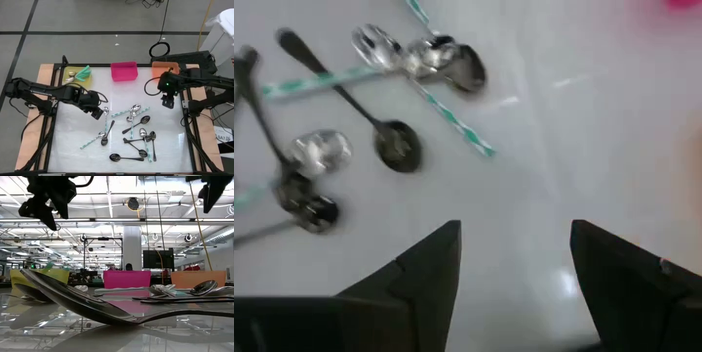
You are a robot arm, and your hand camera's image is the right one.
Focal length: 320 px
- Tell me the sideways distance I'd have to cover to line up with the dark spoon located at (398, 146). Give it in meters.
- 0.093 m left, roughly.
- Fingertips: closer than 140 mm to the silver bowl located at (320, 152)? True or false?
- false
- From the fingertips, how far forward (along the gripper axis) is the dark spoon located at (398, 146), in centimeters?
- Around 19.5 cm to go.
